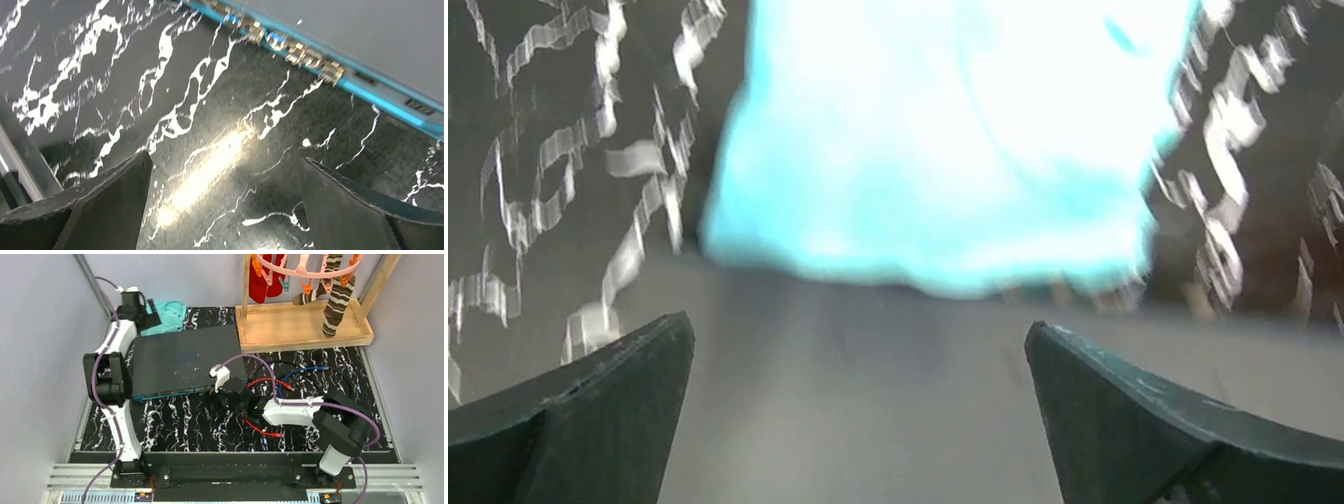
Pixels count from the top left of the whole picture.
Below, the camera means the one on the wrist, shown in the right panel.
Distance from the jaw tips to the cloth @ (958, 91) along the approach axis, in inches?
5.3 in

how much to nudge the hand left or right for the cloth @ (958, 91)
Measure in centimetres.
3.9 cm right

